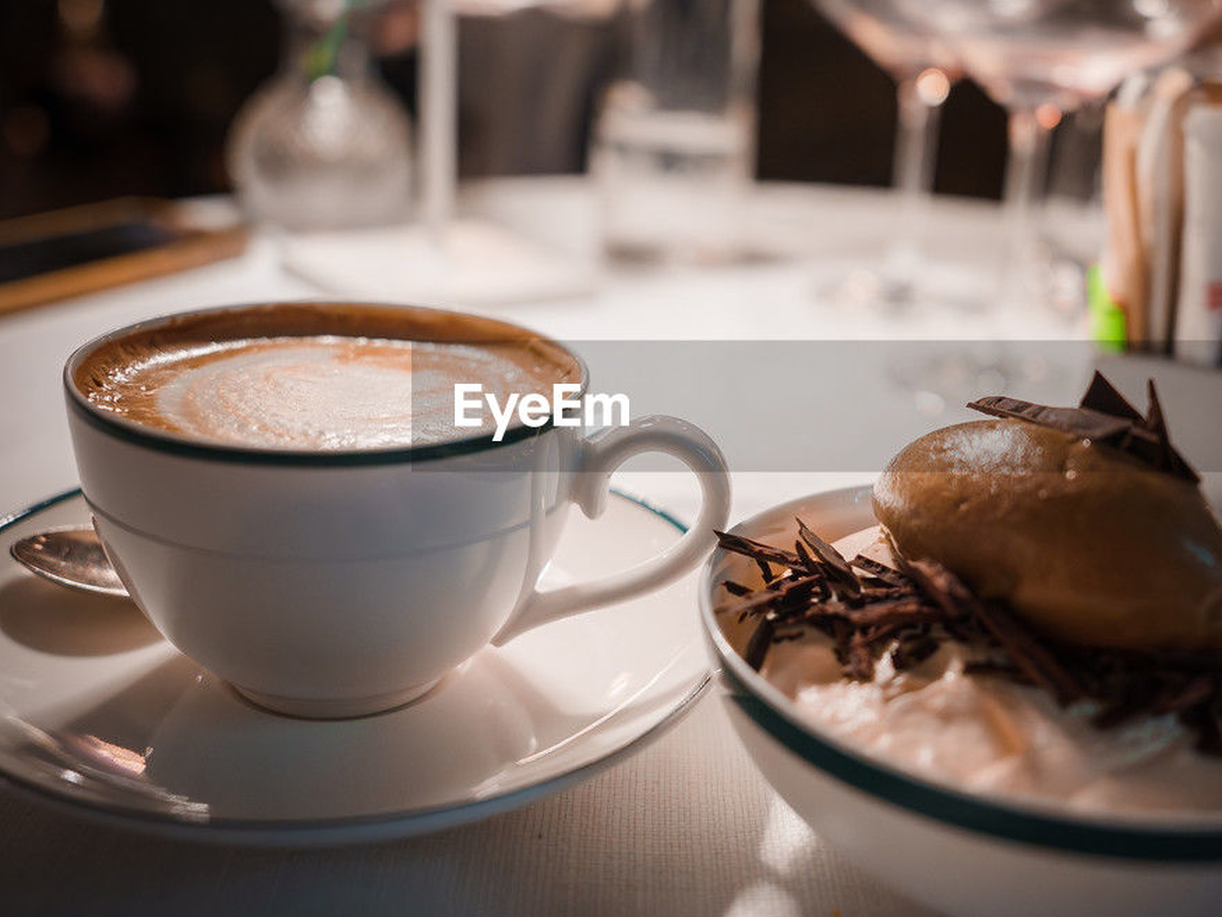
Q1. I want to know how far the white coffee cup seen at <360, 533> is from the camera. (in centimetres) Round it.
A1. 30

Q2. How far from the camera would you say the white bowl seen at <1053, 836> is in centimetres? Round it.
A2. 25

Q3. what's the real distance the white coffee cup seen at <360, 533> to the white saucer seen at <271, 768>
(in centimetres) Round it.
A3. 5

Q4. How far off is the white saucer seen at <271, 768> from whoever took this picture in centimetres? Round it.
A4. 31

